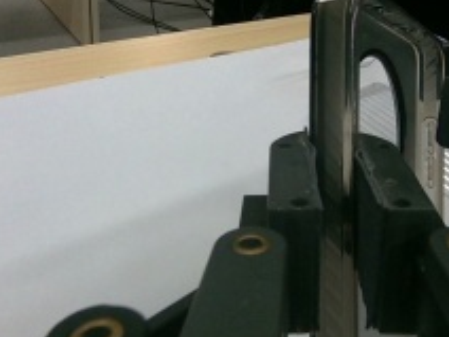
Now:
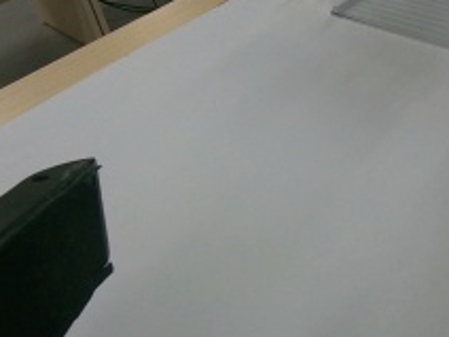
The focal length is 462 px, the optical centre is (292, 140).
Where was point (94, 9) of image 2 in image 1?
[90, 0]
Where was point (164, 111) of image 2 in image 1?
[119, 154]
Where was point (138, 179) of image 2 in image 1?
[63, 226]
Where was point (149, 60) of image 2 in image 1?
[123, 91]
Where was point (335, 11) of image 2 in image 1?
hidden
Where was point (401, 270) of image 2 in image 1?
out of view
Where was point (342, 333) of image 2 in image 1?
out of view
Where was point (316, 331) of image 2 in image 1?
out of view
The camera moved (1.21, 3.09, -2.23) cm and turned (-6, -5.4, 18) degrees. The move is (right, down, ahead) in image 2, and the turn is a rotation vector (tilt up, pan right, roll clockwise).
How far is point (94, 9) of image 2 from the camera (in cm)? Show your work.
Match in image 1: (90, 0)
Lens distortion: small
Corrected for the turn = (90, 0) rotated by (6, 5.4, -18) degrees = (94, 16)
Disparity in y = 16 - 9 = 7 px, too small to triangulate
Depth ≈ 165.6 cm
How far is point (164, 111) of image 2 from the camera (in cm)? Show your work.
Match in image 1: (119, 154)
Lens distortion: small
Corrected for the turn = (119, 154) rotated by (6, 5.4, -18) degrees = (172, 151)
Disparity in y = 151 - 111 = 40 px
Pixels from centre = 151 - 140 = 11 px
Depth = (focal length × move down - pixels from centre × move ahead) / disparity = (462 × 3.09 - 11 × (-2.23)) / 40 = (1427.58 - (-24.53)) / 40 = 1452.11 / 40 = 36.3 cm
